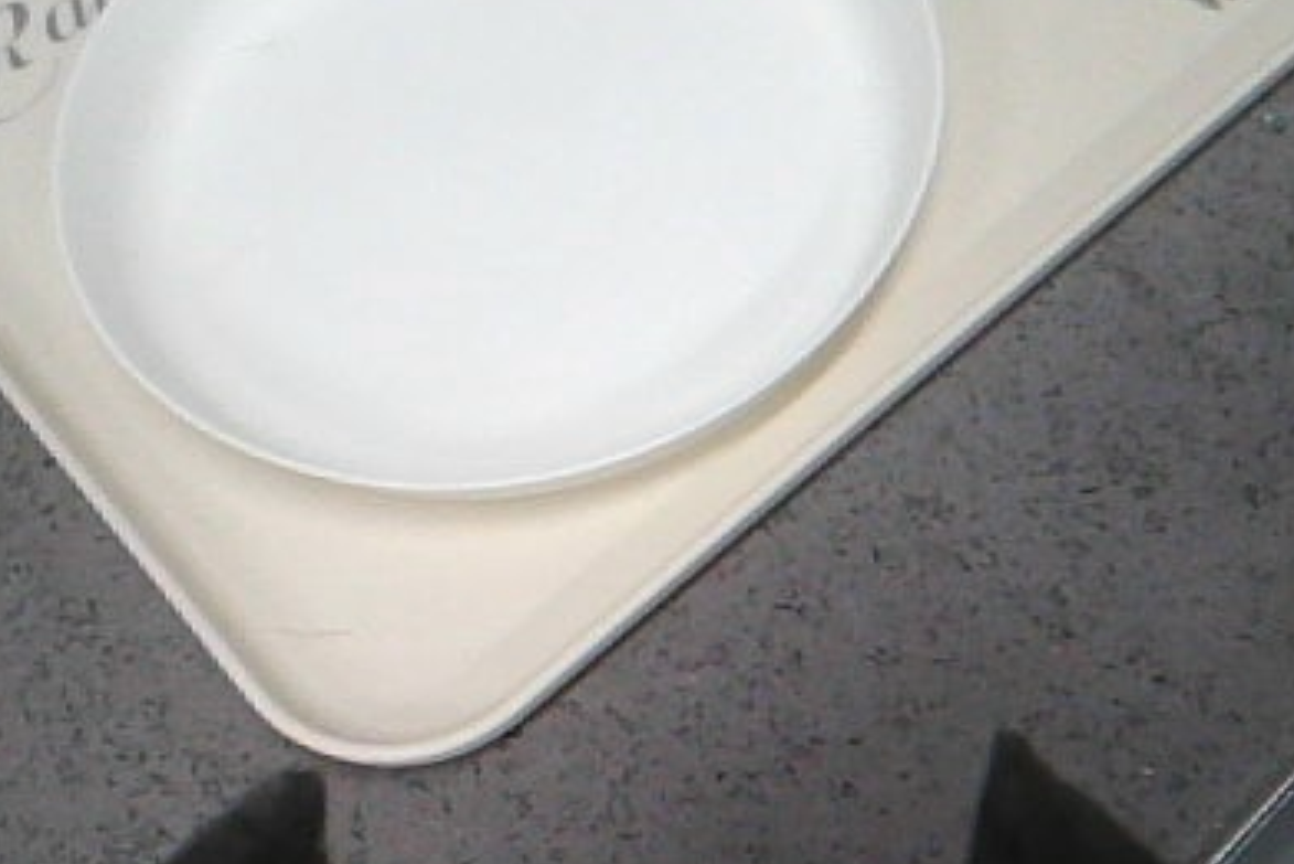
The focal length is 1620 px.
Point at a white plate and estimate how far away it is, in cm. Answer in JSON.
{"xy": [504, 134], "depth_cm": 35.0}
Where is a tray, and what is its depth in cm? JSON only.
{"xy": [392, 630], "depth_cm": 30.3}
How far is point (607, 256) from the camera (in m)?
0.33
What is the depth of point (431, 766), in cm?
29.2
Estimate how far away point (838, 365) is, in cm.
31.8
